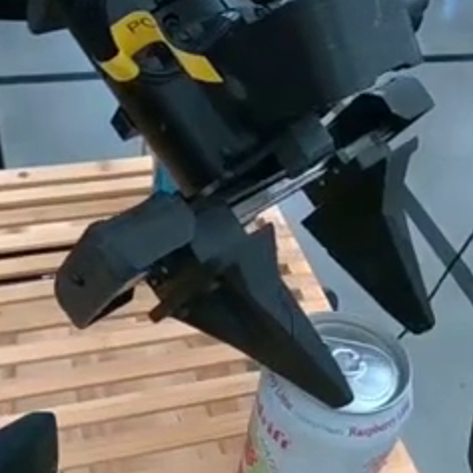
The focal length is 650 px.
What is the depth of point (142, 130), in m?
0.251
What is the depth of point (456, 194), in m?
2.277
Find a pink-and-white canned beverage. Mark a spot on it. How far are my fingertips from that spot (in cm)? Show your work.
Where the fingertips would meet: at (273, 431), depth ≈ 10.9 cm
Pink-and-white canned beverage: at (320, 448), depth ≈ 27.1 cm
Forward = object depth − fingertip depth = 27.1 − 10.9 = 16.2 cm
Right of the fingertips ≈ 3.6 cm
Down from the fingertips ≈ 3.5 cm
Total distance = √(forward² + right² + down²) = √(16.2² + 3.6² + 3.5²) = 17.0 cm
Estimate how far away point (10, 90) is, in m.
2.433
